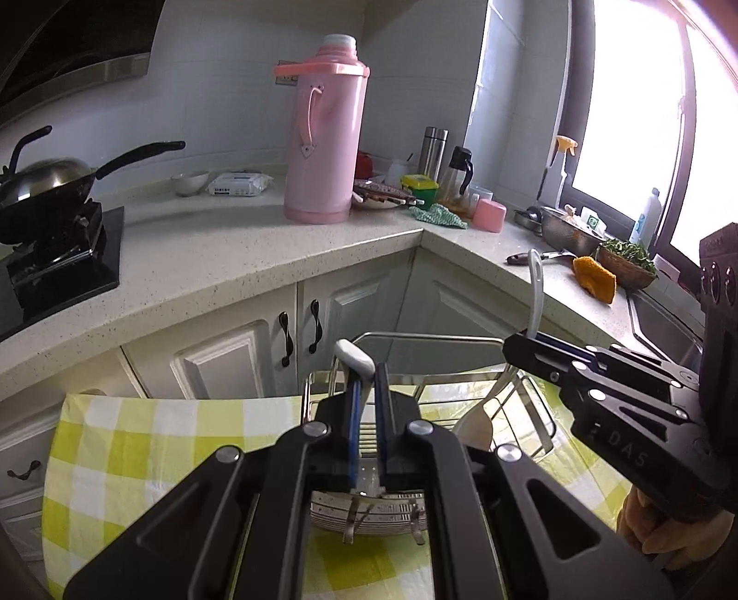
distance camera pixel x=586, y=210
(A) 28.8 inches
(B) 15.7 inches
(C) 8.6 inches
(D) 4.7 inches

A

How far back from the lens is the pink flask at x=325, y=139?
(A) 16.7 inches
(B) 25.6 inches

A

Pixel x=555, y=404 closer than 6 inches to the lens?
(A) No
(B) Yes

A

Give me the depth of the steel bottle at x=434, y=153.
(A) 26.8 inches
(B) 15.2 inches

A

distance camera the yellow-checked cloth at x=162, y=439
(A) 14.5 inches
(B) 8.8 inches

B

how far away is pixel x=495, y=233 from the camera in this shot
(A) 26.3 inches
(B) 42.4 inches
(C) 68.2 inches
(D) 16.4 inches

A

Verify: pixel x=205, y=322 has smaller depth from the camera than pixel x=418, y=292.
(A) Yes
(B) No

A

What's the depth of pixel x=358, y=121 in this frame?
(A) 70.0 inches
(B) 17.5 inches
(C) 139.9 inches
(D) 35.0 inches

B

